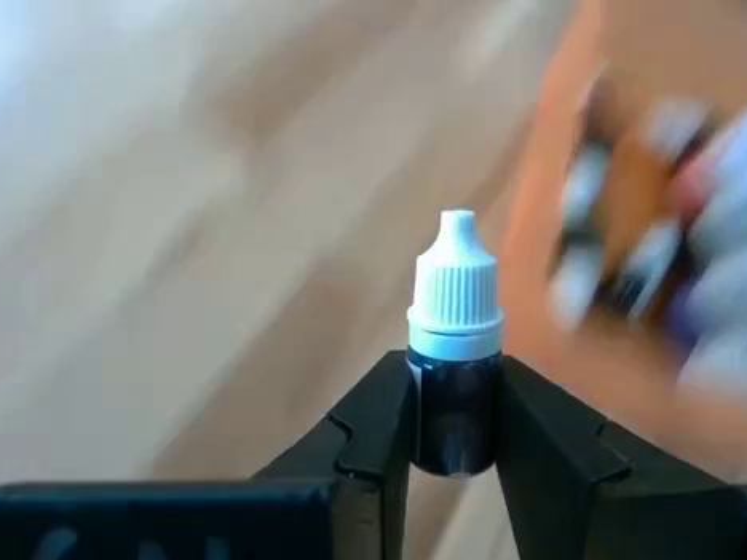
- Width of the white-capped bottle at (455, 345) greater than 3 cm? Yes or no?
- no
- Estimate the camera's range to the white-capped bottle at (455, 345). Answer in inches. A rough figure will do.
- Close to 3 in.
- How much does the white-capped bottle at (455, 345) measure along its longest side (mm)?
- close to 47 mm
